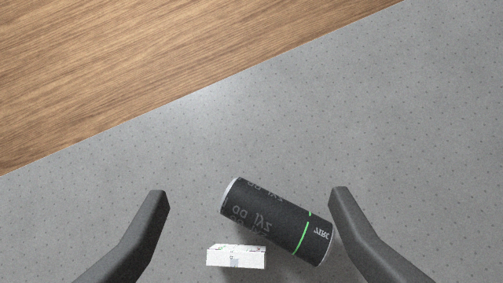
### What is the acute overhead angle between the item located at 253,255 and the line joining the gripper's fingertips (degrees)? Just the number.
2

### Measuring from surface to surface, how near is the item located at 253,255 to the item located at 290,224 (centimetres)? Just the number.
1

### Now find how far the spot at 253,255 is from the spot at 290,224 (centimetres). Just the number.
6

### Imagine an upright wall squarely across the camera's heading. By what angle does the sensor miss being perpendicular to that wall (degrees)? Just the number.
17

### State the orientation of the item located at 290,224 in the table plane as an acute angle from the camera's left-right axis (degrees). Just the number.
27

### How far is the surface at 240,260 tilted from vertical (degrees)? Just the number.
90

